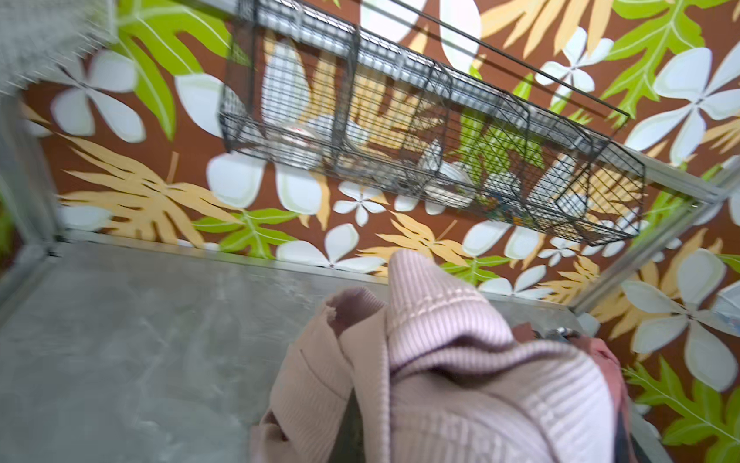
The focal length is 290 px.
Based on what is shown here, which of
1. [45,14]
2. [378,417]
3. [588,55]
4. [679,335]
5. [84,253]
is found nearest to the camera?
[378,417]

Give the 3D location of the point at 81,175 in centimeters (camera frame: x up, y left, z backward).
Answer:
(8.1, 44.3, -46.1)

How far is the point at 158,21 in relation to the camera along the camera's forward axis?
1.166ft

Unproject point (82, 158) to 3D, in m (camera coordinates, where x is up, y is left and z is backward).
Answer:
(0.101, 0.428, -0.447)

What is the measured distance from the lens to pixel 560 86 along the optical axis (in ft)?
1.47

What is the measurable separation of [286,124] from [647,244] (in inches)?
34.08

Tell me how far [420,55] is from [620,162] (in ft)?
1.38

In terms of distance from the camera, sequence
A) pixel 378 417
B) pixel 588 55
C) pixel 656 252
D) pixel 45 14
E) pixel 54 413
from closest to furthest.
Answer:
pixel 378 417
pixel 45 14
pixel 54 413
pixel 588 55
pixel 656 252

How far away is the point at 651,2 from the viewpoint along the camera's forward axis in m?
0.39

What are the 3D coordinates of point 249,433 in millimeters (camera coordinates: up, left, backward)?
(-243, 155, -375)

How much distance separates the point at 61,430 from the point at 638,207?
1.01 meters

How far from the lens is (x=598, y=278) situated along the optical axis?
0.79m

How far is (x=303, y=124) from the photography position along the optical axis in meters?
0.45

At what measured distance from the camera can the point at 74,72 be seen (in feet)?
1.24

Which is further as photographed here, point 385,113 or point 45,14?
point 385,113

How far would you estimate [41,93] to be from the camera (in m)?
0.39

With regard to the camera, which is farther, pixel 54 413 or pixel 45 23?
pixel 54 413

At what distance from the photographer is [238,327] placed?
1.537 ft

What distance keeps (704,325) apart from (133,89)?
109.9 centimetres

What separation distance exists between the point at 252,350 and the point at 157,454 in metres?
0.15

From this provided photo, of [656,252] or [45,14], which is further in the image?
[656,252]

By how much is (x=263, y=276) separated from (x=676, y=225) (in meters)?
0.92

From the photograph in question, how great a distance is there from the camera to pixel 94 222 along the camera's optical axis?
515 millimetres
